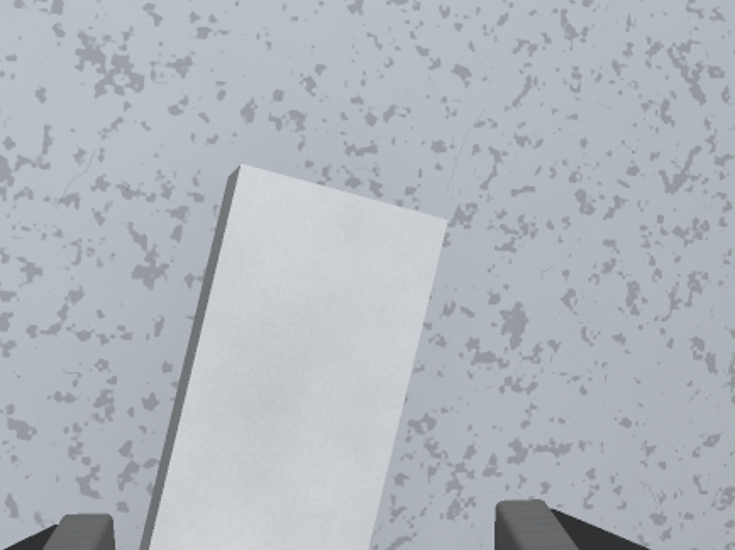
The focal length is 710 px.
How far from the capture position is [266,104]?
183mm

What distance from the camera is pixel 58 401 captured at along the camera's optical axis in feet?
0.560

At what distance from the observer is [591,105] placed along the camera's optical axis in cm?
21.0

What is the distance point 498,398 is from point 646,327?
5.1 cm

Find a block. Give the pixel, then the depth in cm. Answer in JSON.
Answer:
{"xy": [278, 435], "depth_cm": 15.7}

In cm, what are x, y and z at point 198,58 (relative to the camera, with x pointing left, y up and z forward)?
(4.3, 5.5, 17.8)

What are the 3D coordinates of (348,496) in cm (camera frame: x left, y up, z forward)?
(0.5, -5.1, 16.2)

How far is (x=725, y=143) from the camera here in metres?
0.223

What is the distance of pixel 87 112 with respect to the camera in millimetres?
171

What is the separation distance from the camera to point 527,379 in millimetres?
207

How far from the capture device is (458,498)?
20.3 cm

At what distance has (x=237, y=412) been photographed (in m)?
0.154
